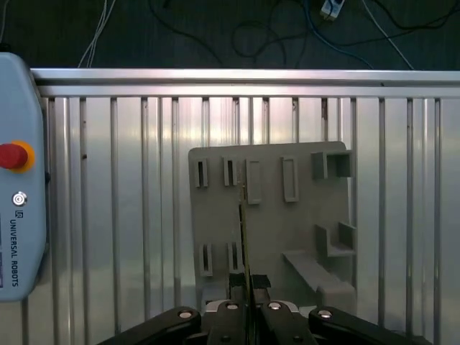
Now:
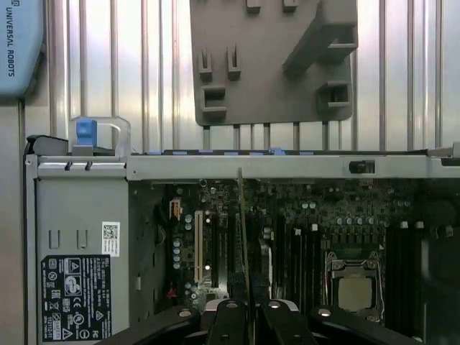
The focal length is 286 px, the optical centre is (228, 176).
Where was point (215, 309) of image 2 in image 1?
on the gripper
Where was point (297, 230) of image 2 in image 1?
out of view
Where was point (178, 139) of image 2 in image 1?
hidden
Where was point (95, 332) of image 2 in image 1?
out of view
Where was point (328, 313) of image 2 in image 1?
on the gripper
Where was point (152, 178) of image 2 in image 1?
out of view
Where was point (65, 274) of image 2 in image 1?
out of view
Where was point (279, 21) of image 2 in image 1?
[279, 212]
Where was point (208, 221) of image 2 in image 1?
out of view
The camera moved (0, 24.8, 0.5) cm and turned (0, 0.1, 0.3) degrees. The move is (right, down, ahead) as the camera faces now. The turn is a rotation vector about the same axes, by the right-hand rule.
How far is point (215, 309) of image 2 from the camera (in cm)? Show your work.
In image 1: it moves with the camera, so can't triangulate
Estimated depth ≈ 11.6 cm
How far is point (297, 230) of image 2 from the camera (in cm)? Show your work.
In image 1: out of view, so can't triangulate
Estimated depth ≈ 34.2 cm
